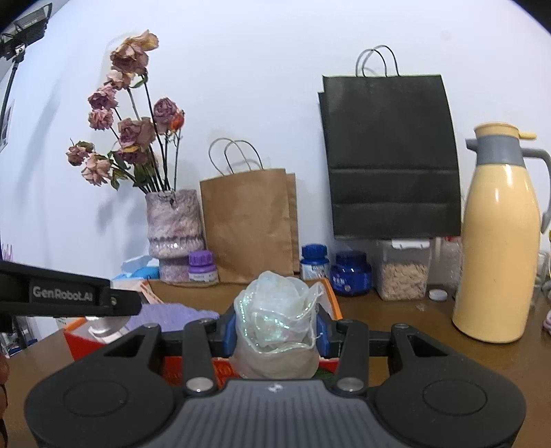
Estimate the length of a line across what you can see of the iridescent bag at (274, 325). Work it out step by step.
Physical span ≈ 3.6 cm
Edge pixels: (235, 324), (315, 327)
Span in pixels = √((315 − 235)² + (327 − 324)²) = 80 px
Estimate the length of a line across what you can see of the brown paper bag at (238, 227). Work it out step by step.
Physical span ≈ 20.9 cm
Edge pixels: (204, 231), (297, 222)
Span in pixels = √((297 − 204)² + (231 − 222)²) = 93 px
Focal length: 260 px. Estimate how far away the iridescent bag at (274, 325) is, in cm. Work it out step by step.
Distance from the camera = focal length × physical span ÷ span in pixels = 260 × 3.6 ÷ 80 = 11.7 cm
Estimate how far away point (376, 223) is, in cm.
42.5
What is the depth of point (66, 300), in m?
0.082
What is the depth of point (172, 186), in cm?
61.6
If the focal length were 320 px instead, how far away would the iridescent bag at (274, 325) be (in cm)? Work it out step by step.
Distance from the camera = focal length × physical span ÷ span in pixels = 320 × 3.6 ÷ 80 = 14.4 cm
